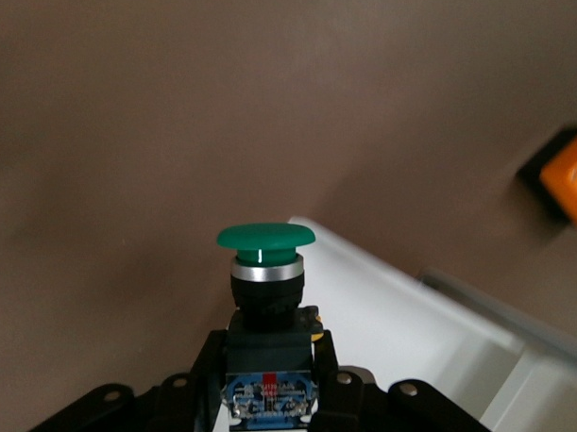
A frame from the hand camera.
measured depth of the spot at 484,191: 0.371 metres
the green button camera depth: 0.135 metres
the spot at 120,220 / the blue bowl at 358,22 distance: Not in the image
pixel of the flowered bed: Not in view
